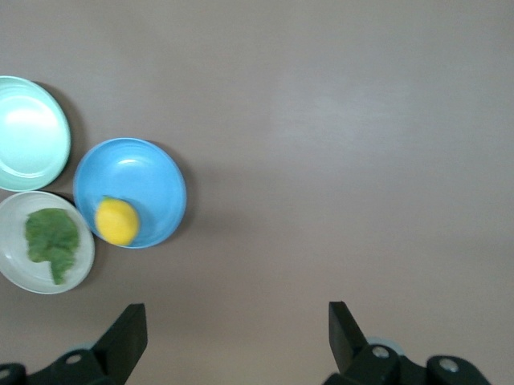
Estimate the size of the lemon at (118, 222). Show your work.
Real span: about 7.4 cm
Edges: (97, 211), (137, 232)
Span in the image = sqrt((137 - 97)^2 + (232 - 211)^2) = 45 px
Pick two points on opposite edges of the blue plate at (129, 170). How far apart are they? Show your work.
Real span: about 20.0 cm
Edges: (74, 193), (185, 193)
Span in the image = 185 - 74 = 111 px
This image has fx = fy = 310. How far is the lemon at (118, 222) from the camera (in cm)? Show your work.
Distance = focal length * real span / span in the image = 310 * 7.4 / 45 = 51.0 cm
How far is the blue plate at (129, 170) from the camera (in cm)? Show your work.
Distance = focal length * real span / span in the image = 310 * 20.0 / 111 = 55.9 cm
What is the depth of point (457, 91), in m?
0.502
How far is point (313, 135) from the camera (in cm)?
52.8
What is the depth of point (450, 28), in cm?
48.7
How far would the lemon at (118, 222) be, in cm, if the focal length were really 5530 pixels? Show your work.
Distance = focal length * real span / span in the image = 5530 * 7.4 / 45 = 909.4 cm
